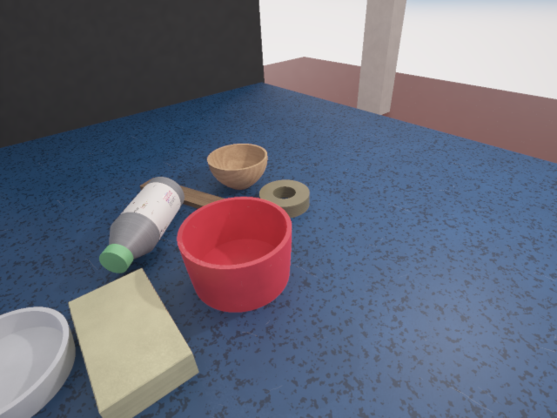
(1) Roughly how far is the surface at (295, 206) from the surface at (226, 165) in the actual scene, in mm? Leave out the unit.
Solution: 157
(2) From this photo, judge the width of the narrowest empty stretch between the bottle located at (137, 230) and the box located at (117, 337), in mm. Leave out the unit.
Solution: 19
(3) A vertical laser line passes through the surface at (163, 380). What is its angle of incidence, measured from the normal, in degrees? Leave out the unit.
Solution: 90
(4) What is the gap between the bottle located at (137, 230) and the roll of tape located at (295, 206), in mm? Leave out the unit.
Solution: 103
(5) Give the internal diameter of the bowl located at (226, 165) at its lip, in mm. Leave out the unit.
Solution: 83
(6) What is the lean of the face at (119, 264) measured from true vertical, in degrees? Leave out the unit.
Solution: 0
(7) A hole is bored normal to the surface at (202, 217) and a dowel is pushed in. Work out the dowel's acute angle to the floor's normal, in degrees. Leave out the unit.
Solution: 88
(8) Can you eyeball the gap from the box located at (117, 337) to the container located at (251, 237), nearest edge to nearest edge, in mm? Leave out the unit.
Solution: 33
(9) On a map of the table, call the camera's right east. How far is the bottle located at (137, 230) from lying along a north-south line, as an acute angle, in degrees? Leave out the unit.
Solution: 9
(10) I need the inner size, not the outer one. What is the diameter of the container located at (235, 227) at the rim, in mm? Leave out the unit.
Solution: 102
